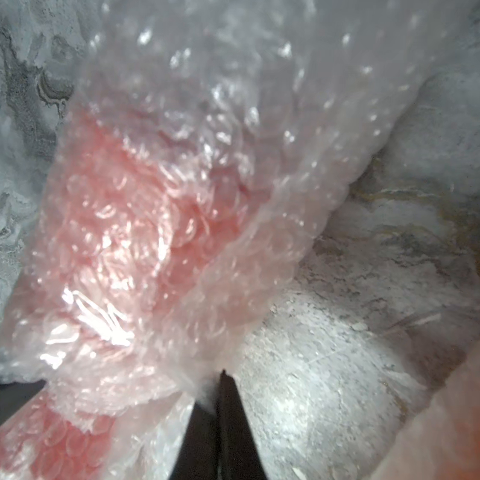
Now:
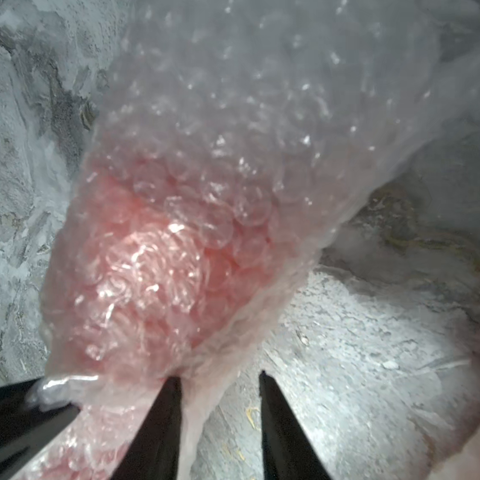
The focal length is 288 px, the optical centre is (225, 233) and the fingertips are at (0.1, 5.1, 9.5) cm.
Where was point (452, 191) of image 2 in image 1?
[418, 137]
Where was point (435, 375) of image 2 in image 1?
[405, 333]
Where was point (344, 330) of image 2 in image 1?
[312, 294]
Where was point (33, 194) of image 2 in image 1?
out of view
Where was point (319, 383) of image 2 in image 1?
[288, 352]
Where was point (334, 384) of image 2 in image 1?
[304, 351]
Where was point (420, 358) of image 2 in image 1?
[390, 317]
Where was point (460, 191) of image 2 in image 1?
[426, 136]
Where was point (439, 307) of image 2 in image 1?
[408, 261]
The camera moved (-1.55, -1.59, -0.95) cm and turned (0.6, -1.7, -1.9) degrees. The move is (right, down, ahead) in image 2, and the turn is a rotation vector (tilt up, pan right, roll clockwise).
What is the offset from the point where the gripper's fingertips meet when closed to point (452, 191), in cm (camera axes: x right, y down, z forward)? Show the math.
Same point in image 1: (418, 137)
Lens distortion: small
Without the rotation = (418, 137) rotated by (-0.6, 1.7, 1.9) degrees = (433, 145)
Shift in y = 145 - 191 = -46 px
Pixels from centre = 145 - 233 = -88 px
Depth = (focal length * move down - pixels from centre * move ahead) / shift = (288 * (-1.59) - (-88) * (-0.95)) / (-46) = (-457.92 - 83.6) / (-46) = -541.52 / (-46) = 11.8 cm
Right of the camera = (x - centre x) * depth / focal length = (452 - 225) * 11.8 / 288 = 9.3 cm
Down from the camera = (y - centre y) * depth / focal length = (191 - 233) * 11.8 / 288 = -1.7 cm
Offset = (right, down, depth) - fingertips = (9.3, -1.7, 11.8) - (0.1, 5.1, 9.5) = (9.2, -6.8, 2.3) cm
If I closed now, would that point be between the fingertips? no
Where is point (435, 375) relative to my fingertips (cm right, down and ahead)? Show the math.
Same point in image 1: (405, 333)
Lens distortion: small, but non-square pixels can throw off triangulation
Estimated depth ~ 12.8 cm
Right of the camera ~ 9.4 cm
Down from the camera ~ 5.9 cm
Offset = (right, down, depth) - fingertips = (9.4, 5.9, 12.8) - (0.1, 5.1, 9.5) = (9.3, 0.8, 3.3) cm
If I closed now, would that point be between the fingertips? no
